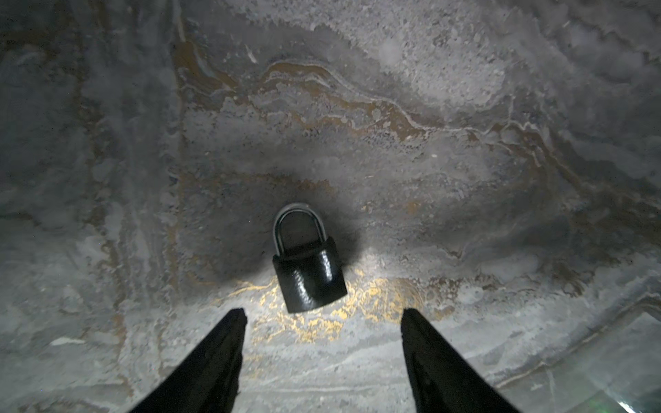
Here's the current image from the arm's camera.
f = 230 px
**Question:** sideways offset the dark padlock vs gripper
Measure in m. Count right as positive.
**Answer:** -0.007

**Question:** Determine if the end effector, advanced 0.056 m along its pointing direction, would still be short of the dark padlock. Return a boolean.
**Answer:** False

